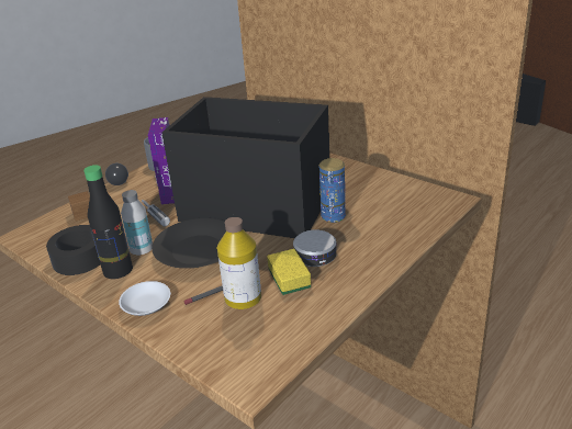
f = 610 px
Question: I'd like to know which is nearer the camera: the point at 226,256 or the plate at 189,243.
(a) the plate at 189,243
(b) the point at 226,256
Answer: (b)

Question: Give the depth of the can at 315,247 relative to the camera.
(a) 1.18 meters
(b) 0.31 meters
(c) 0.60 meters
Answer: (a)

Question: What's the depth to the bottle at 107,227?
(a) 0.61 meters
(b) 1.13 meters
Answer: (b)

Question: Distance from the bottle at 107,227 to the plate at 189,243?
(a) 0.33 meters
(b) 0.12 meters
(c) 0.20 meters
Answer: (c)

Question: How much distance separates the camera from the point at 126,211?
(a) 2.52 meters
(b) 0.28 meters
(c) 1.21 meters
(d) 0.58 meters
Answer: (c)

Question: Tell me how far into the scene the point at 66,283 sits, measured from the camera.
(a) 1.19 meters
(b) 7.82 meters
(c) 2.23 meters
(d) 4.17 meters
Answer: (a)

